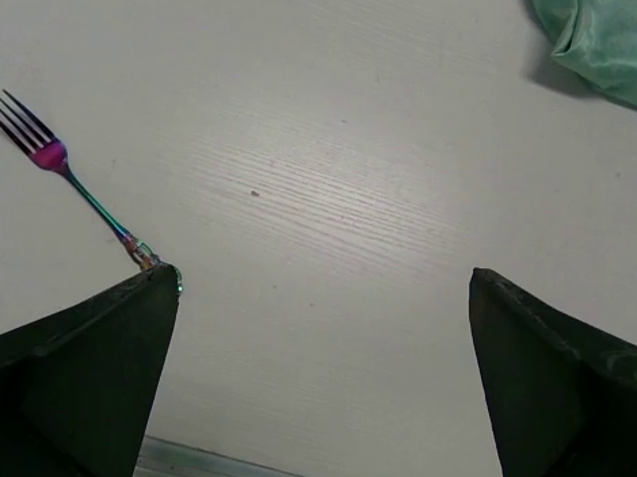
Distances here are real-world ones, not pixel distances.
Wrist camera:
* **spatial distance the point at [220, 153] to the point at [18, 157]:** 16 centimeters
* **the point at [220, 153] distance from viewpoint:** 45 centimeters
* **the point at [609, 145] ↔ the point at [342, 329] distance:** 32 centimeters
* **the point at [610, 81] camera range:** 48 centimeters
